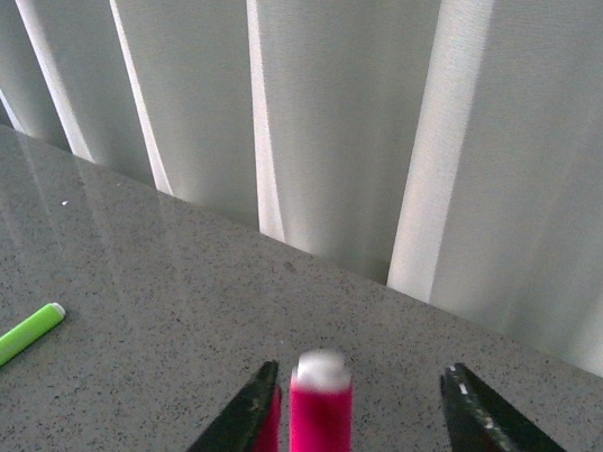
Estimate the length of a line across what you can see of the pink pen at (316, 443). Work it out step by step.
Real span ≈ 1.4 cm
Edges: (290, 443), (350, 444)
Span in the image = √((350 − 290)² + (444 − 443)²) = 60 px
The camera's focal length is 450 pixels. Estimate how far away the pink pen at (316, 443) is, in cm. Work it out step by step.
Depth = focal length × real span ÷ span in the image = 450 × 1.4 ÷ 60 = 10.5 cm
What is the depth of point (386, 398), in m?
0.29
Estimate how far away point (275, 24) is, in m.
0.29
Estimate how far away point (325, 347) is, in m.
0.33
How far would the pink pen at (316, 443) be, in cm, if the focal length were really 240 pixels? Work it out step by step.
Depth = focal length × real span ÷ span in the image = 240 × 1.4 ÷ 60 = 5.6 cm
